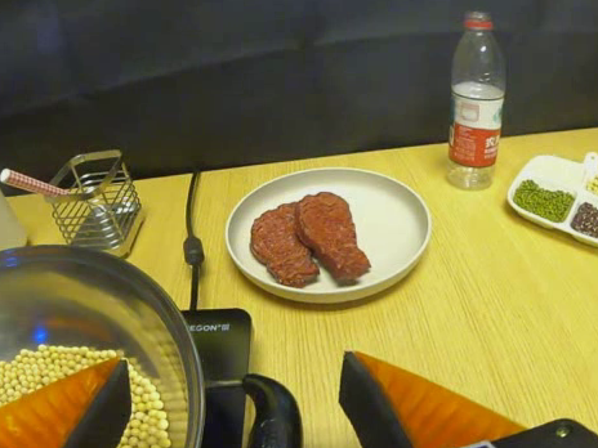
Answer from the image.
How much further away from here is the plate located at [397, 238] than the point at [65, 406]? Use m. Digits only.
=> 0.305
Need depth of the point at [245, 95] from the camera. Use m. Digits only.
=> 0.503
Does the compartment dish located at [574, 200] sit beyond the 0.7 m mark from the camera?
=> Nope
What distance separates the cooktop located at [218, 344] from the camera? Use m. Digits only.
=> 0.254
